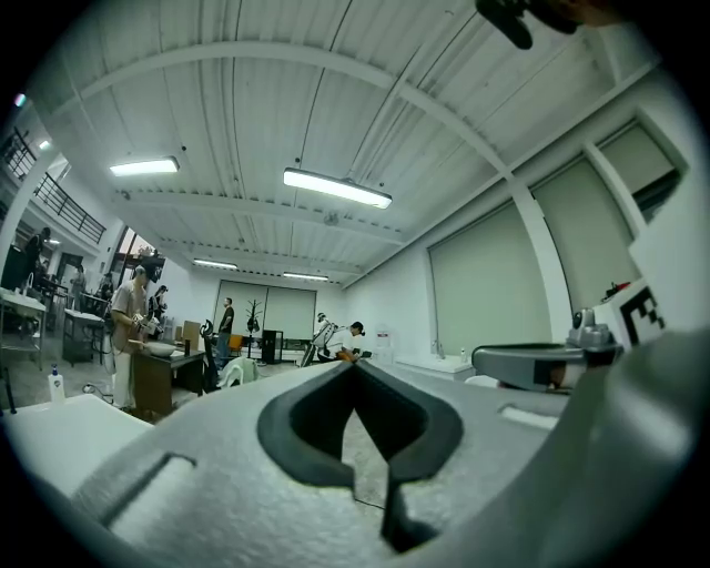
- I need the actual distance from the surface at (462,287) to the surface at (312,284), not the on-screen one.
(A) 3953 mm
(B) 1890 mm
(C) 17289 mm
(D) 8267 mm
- A
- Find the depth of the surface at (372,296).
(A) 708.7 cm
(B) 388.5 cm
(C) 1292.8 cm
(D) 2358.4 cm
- B
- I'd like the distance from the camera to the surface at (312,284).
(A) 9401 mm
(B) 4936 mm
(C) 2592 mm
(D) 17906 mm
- B
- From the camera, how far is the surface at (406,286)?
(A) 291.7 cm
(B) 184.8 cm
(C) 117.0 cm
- A
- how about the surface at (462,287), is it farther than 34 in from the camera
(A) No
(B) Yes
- B
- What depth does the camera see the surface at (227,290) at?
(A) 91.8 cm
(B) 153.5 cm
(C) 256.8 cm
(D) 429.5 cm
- D
